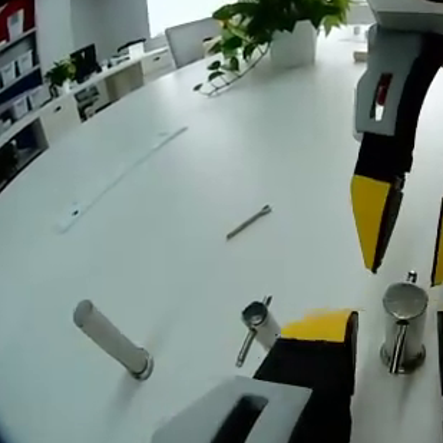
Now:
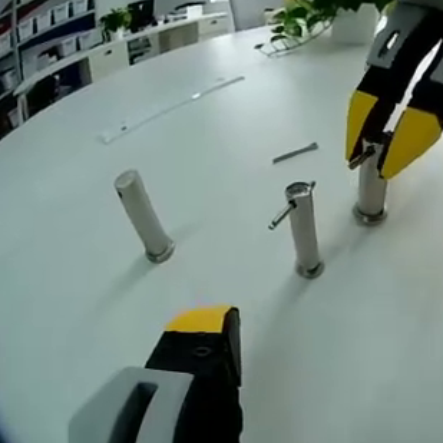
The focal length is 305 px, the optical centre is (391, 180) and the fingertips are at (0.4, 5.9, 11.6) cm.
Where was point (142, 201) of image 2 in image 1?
[105, 327]
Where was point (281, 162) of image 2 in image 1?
[236, 237]
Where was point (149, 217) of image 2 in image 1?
[116, 338]
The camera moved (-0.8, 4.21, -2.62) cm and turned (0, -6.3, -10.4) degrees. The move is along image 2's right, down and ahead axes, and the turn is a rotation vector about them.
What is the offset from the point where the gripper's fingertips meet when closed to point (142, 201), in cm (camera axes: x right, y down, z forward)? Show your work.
In image 1: (105, 327)
Lens distortion: too large to triangulate
Depth by eye ≈ 14.2 cm
Right of the camera ≈ -15.5 cm
Down from the camera ≈ 1.3 cm
Offset = (right, down, depth) − fingertips = (-15.5, 1.3, 14.2) − (0.4, 5.9, 11.6) = (-15.9, -4.6, 2.6) cm
If I closed now, would that point be between the fingertips? no
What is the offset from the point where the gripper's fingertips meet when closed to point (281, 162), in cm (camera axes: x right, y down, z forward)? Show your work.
In image 1: (236, 237)
Lens distortion: large, but it has little effect on this depth
Corrected for the turn = (236, 237) rotated by (0, 6.3, 10.4) degrees = (269, 210)
Shift in y = 210 − 162 = 48 px
Pixels from centre = 210 − 180 = 30 px
Depth = (focal length × move down − pixels from centre × move ahead) ÷ shift = (305 × 4.21 − 30 × (-2.62)) ÷ 48 = (1284.05 − (-78.6)) ÷ 48 = 1362.65 ÷ 48 = 28.4 cm
Right of the camera ≈ -10.7 cm
Down from the camera ≈ -1.8 cm
Offset = (right, down, depth) − fingertips = (-10.7, -1.8, 28.4) − (0.4, 5.9, 11.6) = (-11.1, -7.7, 16.8) cm
If I closed now, would that point be between the fingertips? no
